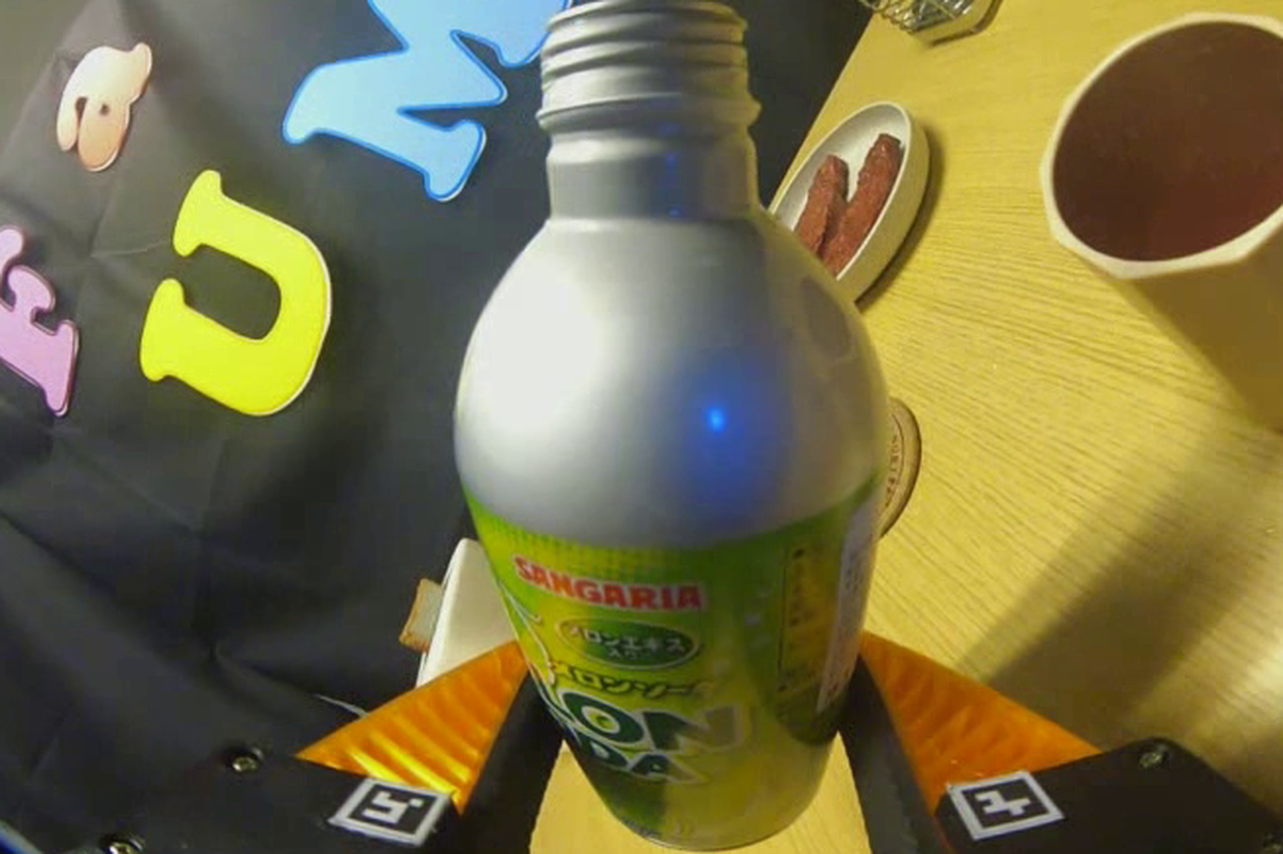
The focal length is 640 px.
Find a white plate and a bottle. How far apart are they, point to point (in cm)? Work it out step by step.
White plate: at (879, 118), depth: about 46.1 cm
Bottle: at (669, 397), depth: about 7.4 cm
Gap across the image: about 28.6 cm
Depth gap = 46.1 - 7.4 = 38.7 cm
Straight-line distance = sqrt(gap across the image^2 + depth gap^2) = sqrt(28.6^2 + 38.7^2) = 48.1 cm
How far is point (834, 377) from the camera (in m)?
0.08
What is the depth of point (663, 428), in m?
0.07
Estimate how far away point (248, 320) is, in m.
0.66
